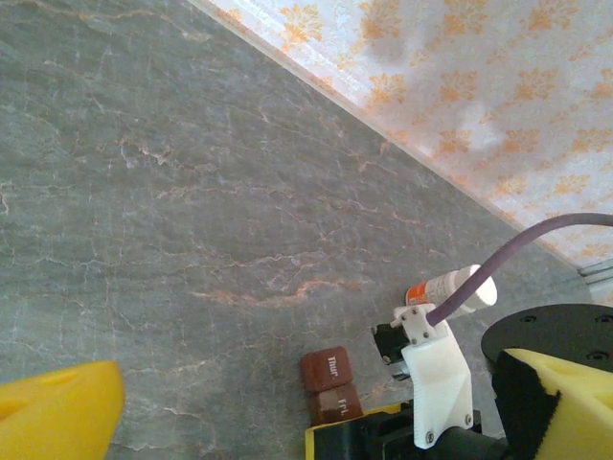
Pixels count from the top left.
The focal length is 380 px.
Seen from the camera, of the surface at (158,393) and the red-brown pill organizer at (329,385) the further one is the red-brown pill organizer at (329,385).
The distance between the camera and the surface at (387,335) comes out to 0.22 metres.
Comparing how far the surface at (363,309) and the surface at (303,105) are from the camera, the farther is the surface at (303,105).
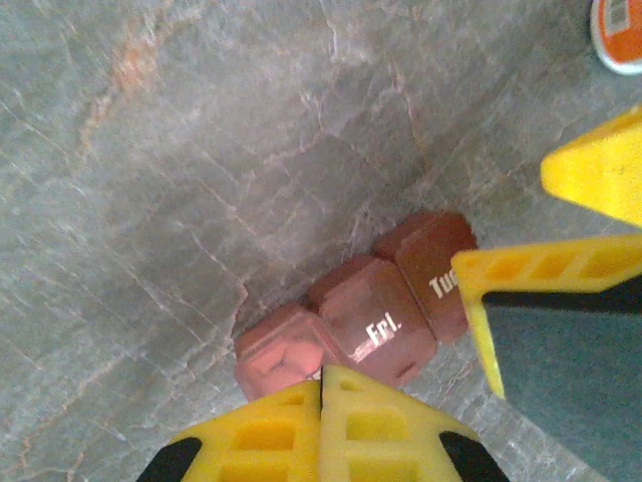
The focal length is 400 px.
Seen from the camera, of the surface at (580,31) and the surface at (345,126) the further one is the surface at (580,31).
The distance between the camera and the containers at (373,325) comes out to 0.12 metres.
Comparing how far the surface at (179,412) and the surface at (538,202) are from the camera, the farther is the surface at (538,202).
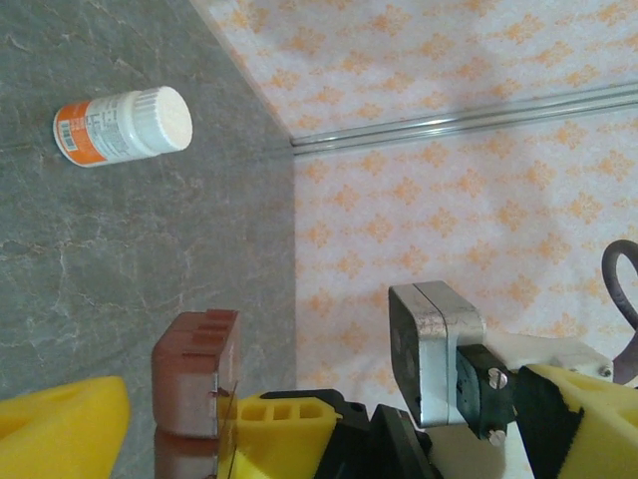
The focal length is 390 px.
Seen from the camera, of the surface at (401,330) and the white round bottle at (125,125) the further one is the white round bottle at (125,125).
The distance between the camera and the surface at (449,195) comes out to 0.77 metres.
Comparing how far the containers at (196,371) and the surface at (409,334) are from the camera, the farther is the surface at (409,334).
